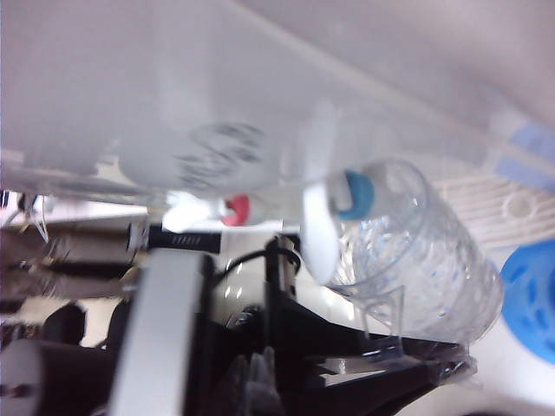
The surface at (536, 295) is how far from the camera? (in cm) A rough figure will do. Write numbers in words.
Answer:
sixty-five centimetres
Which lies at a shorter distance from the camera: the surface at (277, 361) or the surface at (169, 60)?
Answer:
the surface at (169, 60)
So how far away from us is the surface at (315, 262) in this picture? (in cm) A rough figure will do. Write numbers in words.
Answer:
sixteen centimetres
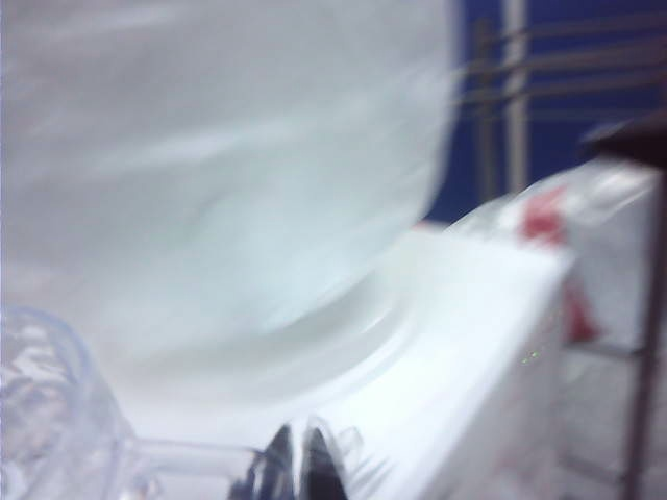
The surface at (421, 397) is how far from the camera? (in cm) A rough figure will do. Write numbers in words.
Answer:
twenty-three centimetres
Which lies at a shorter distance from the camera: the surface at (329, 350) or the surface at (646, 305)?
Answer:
the surface at (329, 350)
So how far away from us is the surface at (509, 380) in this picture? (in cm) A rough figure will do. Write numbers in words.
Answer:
twenty-five centimetres
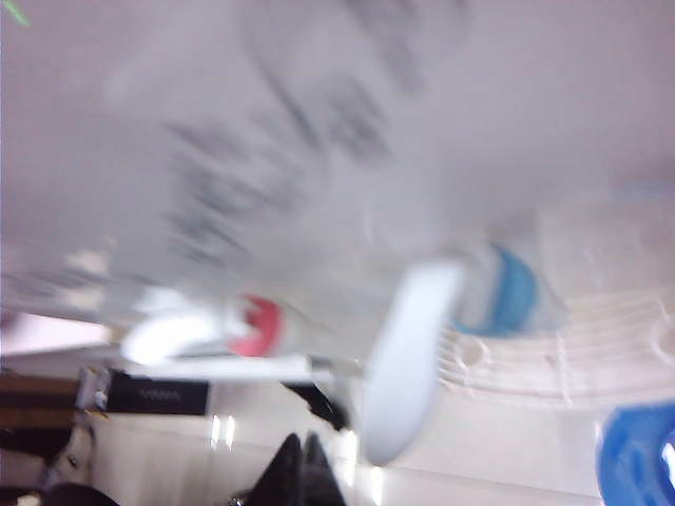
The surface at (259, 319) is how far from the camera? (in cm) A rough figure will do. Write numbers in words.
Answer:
nineteen centimetres
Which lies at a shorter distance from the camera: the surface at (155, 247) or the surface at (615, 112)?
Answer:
the surface at (615, 112)
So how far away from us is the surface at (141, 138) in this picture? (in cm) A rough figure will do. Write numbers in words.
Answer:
seven centimetres
